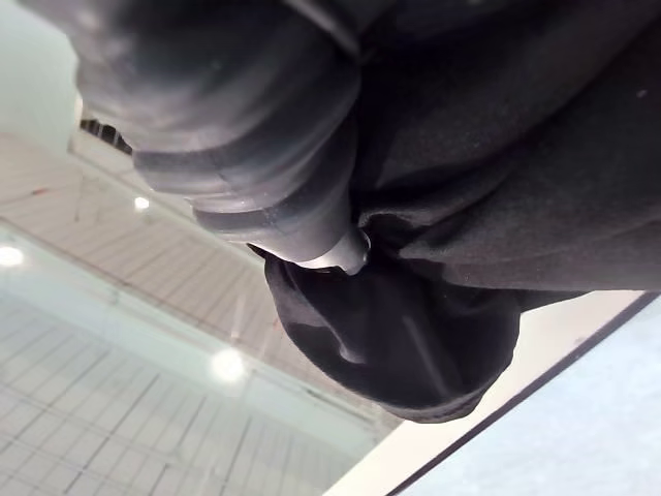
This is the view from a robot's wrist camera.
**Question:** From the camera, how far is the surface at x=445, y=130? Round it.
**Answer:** That's 7 centimeters.

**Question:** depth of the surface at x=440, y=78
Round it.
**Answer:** 7 centimeters from the camera.

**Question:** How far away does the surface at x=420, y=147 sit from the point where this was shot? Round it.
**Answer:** It's about 8 centimeters away.

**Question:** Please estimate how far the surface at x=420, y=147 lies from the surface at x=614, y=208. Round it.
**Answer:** Approximately 4 centimeters.

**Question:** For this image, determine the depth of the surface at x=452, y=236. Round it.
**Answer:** Estimated at 8 centimeters.

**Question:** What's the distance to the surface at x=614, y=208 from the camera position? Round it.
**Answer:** Its depth is about 7 centimeters.

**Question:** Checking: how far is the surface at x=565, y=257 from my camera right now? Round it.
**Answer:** It's 8 centimeters away.

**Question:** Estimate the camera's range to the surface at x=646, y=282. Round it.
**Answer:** 8 centimeters, roughly.

